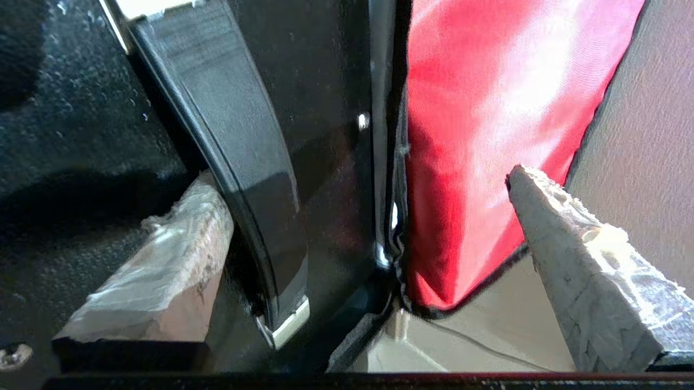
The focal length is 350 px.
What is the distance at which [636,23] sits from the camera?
21.3 centimetres

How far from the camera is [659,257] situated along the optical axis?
282 millimetres

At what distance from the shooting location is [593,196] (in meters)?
0.29
